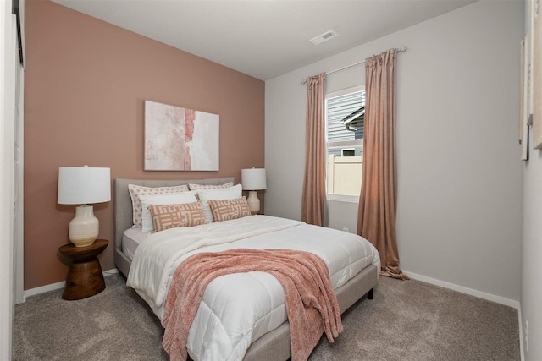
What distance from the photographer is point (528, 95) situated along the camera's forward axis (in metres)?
1.39

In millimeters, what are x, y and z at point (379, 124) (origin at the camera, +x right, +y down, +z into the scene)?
(1315, -675, 3094)

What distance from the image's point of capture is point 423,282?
9.27 ft

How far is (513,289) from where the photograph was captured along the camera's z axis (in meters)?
2.34

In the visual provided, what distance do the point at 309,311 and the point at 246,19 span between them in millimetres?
2873

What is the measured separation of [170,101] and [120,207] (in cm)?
148

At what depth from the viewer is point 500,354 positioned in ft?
5.64

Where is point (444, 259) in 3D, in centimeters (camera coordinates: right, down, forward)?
(185, 85, 273)

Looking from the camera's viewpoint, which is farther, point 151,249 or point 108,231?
point 108,231

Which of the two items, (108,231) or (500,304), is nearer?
(500,304)

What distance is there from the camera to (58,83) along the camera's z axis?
2.59 m

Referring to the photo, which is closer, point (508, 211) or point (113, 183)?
point (508, 211)

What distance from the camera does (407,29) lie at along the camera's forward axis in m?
2.93

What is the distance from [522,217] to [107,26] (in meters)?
4.49

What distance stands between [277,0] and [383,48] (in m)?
1.47

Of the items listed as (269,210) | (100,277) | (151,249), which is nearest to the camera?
(151,249)

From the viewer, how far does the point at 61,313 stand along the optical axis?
217cm

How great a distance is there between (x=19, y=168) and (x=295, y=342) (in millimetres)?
2762

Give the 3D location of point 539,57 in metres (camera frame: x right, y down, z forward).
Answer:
(0.86, -0.39, 0.82)

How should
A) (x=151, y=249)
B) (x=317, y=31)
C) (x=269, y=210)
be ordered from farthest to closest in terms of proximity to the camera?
(x=269, y=210), (x=317, y=31), (x=151, y=249)

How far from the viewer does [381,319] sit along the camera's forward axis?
6.90ft

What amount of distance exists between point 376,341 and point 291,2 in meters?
3.02

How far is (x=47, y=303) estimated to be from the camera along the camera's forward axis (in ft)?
7.66
